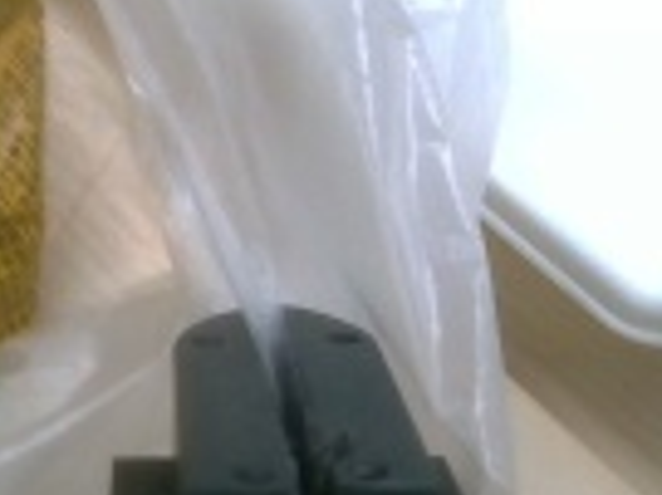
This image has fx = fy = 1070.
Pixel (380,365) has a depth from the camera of 10.1 centimeters.
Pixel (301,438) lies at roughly 9.0 centimeters from the camera.
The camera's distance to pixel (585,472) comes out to 18.3 centimeters.
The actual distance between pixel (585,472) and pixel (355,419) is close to 10.3 centimeters.
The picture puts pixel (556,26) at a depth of 23.2 centimeters.
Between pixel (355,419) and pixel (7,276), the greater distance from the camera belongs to pixel (7,276).
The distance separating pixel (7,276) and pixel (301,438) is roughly 10.3 centimeters.
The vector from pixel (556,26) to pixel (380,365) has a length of 14.8 centimeters.
